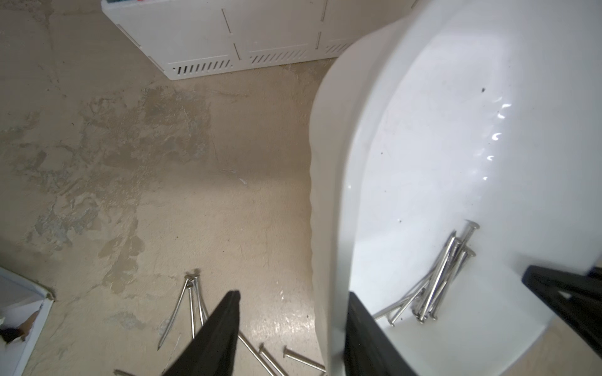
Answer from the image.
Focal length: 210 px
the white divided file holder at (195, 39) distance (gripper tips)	21.1 cm
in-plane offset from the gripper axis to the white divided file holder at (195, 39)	left: 8.7 cm, up: 11.0 cm
